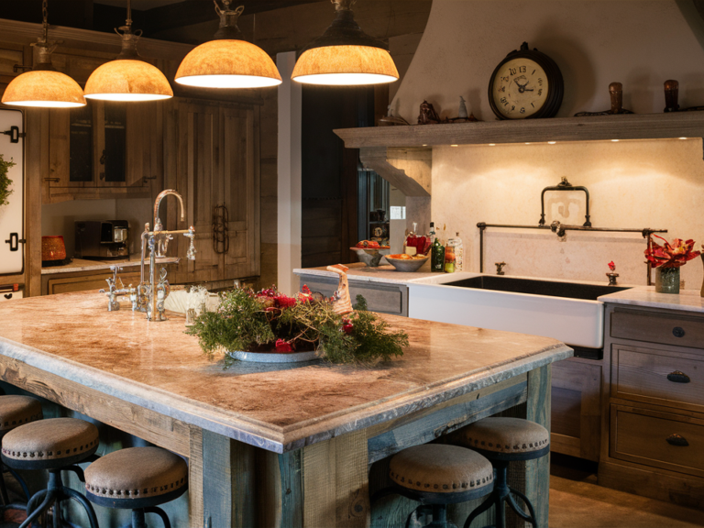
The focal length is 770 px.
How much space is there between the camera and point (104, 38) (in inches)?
214

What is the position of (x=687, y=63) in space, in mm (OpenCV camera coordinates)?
(1673, -998, 3911)

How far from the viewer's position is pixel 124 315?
325 cm

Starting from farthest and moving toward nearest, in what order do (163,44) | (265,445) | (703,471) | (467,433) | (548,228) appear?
1. (163,44)
2. (548,228)
3. (703,471)
4. (467,433)
5. (265,445)

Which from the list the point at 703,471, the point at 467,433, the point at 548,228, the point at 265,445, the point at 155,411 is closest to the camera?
the point at 265,445

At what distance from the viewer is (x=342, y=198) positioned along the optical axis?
7.13 m

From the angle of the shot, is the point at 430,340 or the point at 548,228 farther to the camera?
the point at 548,228

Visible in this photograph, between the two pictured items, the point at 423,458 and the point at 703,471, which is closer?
the point at 423,458

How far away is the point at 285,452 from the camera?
5.67 feet

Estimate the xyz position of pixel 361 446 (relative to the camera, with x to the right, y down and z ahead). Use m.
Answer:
(0.03, 0.48, 2.04)

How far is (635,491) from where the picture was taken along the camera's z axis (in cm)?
382

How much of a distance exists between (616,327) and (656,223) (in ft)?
2.81

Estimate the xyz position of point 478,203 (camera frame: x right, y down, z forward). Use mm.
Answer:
(813, -394, 5025)

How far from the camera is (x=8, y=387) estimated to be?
3.36 meters

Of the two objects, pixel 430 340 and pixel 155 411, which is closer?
pixel 155 411

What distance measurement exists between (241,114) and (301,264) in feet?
4.46

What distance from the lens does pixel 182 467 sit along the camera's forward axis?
2.17 metres

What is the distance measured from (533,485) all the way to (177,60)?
14.9 ft

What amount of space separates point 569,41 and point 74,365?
323cm

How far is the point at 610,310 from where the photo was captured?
3808 mm

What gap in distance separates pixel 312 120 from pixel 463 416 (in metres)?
4.66

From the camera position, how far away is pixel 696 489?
3657 millimetres

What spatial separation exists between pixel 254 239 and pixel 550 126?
10.3ft
